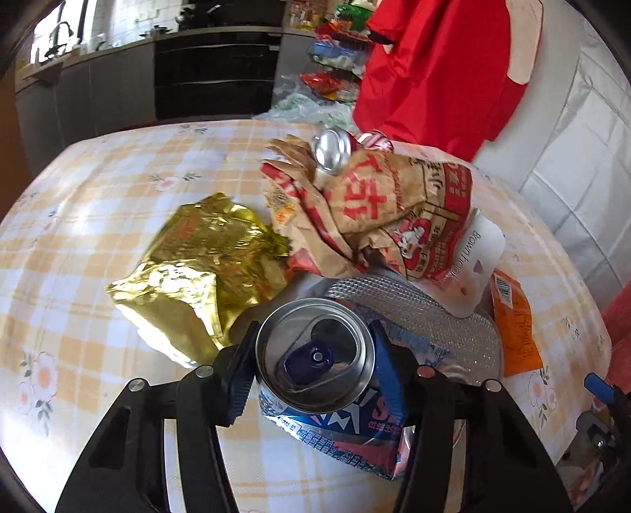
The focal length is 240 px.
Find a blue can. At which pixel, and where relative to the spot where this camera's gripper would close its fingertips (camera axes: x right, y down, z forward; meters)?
(315, 367), offset (0.001, 0.012, -0.029)

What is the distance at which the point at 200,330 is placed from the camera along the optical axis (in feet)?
0.396

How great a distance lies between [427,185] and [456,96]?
0.426m

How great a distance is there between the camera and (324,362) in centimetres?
10.4

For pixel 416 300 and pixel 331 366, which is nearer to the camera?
pixel 331 366

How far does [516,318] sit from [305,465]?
22.6cm

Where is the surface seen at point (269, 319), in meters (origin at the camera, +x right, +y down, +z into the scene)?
(-0.020, 0.026, 0.108)

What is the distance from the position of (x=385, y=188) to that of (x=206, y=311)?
4.85 inches

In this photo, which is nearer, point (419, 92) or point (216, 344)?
point (216, 344)

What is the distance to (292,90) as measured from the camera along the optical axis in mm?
1032

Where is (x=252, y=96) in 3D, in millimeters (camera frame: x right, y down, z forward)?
(-436, -1188, 1411)

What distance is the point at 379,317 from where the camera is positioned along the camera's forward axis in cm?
14.1

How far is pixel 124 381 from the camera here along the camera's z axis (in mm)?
100

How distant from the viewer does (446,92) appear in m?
0.341

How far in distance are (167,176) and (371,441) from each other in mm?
304

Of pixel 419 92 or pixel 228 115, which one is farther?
pixel 228 115

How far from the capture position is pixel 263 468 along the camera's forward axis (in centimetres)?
9.1

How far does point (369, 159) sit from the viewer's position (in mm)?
146
